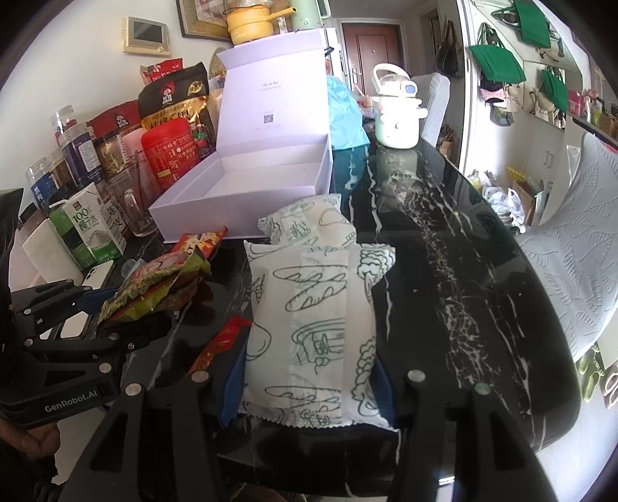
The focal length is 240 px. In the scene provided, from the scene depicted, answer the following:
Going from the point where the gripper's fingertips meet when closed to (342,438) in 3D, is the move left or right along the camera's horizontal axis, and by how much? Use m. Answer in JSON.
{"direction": "right", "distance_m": 0.020}

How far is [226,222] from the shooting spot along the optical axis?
254 millimetres

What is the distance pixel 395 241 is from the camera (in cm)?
22.9

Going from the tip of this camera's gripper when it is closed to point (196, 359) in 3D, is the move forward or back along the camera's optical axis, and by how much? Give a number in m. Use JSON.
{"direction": "forward", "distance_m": 0.033}

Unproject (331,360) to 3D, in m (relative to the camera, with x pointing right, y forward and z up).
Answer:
(0.010, 0.084, -0.035)

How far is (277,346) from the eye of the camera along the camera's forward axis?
90 mm

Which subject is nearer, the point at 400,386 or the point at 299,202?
the point at 400,386

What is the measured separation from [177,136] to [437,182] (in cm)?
44.4

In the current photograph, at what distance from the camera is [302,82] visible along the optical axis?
0.353 meters

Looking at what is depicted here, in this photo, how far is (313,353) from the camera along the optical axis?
0.086 metres

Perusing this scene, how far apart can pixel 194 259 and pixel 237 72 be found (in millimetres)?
512

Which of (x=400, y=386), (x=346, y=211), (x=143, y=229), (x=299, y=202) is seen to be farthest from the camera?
(x=143, y=229)

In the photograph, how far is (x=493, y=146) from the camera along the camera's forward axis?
140.9 cm

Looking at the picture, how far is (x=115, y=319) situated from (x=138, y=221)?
10.87 inches

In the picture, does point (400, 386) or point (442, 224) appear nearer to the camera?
point (400, 386)

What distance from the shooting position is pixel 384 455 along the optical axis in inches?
3.98

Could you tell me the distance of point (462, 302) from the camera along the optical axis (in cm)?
16.5

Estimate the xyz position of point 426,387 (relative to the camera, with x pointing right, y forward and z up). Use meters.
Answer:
(0.040, 0.064, -0.040)

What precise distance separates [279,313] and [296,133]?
1.234 feet

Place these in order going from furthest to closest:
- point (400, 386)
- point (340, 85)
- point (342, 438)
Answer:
1. point (340, 85)
2. point (342, 438)
3. point (400, 386)

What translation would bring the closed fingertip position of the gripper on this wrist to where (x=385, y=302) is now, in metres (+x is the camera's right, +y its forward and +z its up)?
(0.062, 0.051, 0.008)

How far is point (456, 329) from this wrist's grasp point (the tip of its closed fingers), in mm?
116

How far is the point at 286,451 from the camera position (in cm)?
11.1

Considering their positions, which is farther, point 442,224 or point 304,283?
point 442,224

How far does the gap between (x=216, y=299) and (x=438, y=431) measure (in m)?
0.201

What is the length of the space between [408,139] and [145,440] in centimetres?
54.8

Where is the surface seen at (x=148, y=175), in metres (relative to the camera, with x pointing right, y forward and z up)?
(-0.288, 0.341, 0.168)
